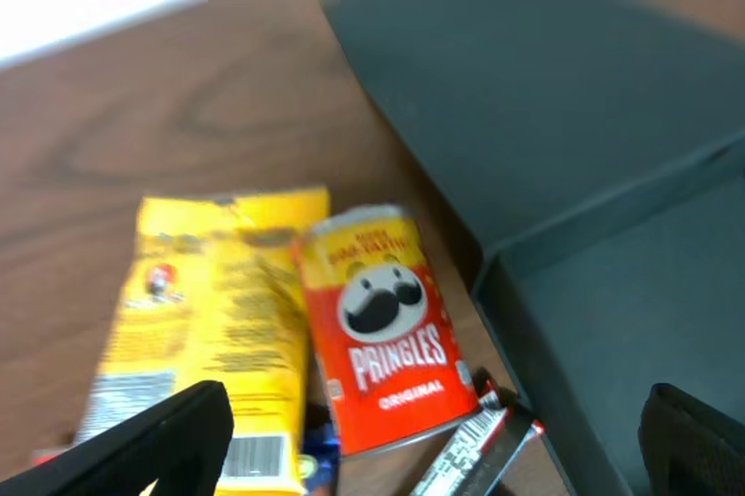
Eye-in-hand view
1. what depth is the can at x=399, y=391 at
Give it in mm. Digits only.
183
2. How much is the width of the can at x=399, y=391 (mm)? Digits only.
60
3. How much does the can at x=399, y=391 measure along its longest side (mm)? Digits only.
103
